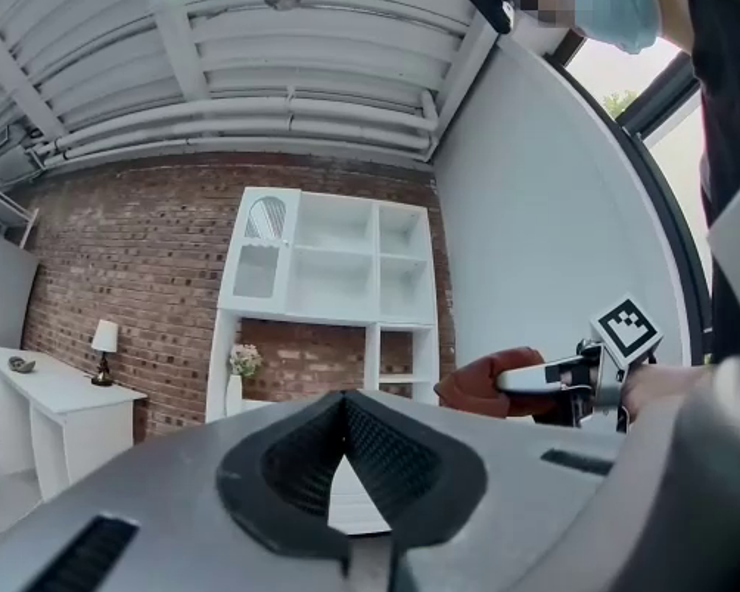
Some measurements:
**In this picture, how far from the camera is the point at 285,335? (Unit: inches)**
It's roughly 46.7 inches from the lens.

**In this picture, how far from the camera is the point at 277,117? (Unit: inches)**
It's roughly 46.8 inches from the lens.

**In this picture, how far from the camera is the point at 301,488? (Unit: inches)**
It's roughly 2.7 inches from the lens.

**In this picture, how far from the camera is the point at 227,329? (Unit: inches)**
It's roughly 36.7 inches from the lens.

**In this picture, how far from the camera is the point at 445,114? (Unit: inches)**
It's roughly 53.3 inches from the lens.

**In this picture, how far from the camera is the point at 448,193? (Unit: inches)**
It's roughly 63.0 inches from the lens.

